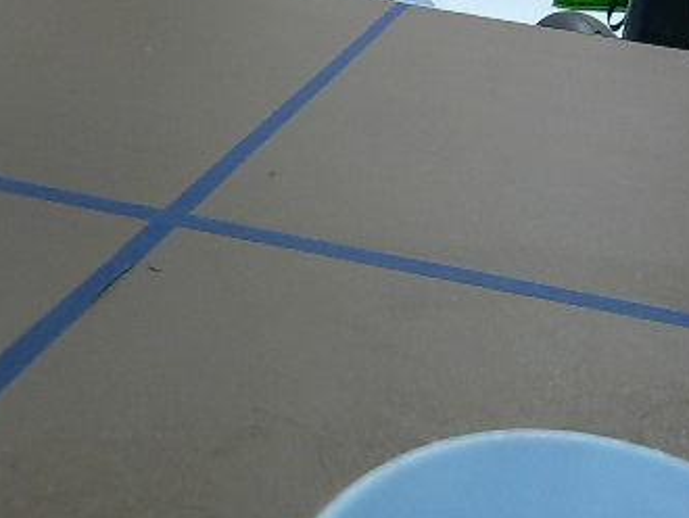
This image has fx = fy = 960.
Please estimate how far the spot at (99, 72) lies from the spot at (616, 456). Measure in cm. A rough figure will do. 41 cm
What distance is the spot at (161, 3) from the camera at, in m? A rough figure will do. 0.65 m
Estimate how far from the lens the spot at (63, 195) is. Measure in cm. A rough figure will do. 40 cm
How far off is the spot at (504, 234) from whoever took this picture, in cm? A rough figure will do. 39 cm
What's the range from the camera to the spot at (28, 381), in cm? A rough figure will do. 29 cm
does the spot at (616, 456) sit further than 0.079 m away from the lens yes
